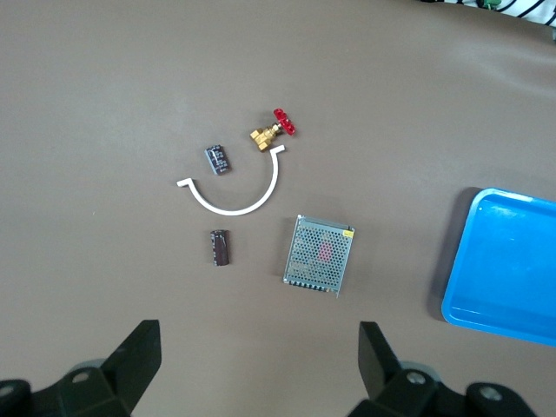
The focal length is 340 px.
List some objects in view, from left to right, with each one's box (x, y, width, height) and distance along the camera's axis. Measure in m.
- white curved plastic handle: [176, 145, 109, 71], 0.588 m
- cylindrical capacitor: [210, 229, 19, 37], 0.603 m
- brass valve: [250, 109, 45, 43], 0.583 m
- blue plastic tray: [442, 189, 114, 158], 0.649 m

